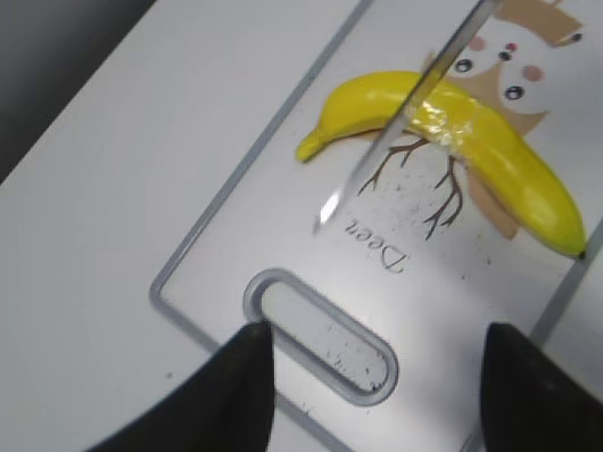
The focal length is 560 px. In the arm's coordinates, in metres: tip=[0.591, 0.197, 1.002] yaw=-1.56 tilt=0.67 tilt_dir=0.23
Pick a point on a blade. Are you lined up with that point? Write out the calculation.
Blade: pixel (489, 2)
Where the gripper would land if it went straight down: (434, 378)
Offset right in the image ≈ 0.043 m
Offset up in the image ≈ 0.242 m
Image right, in the arm's axes = (cos(yaw), sin(yaw)) = (cos(-1.56), sin(-1.56)) = (0.011, -1.000)
Image up, in the arm's axes = (-sin(yaw), cos(yaw)) = (1.000, 0.011)
Move = offset right × image right + offset up × image up = 0.043 × (0.011, -1.000) + 0.242 × (1.000, 0.011) = (0.242, -0.040) m
New position = tip + move = (0.591, 0.197) + (0.242, -0.040) = (0.833, 0.157) m
Length of the move = √(0.242² + (-0.040)²) = 0.245 m
Lined up (within 0.02 m)? 0.245 ≥ 0.02, so no
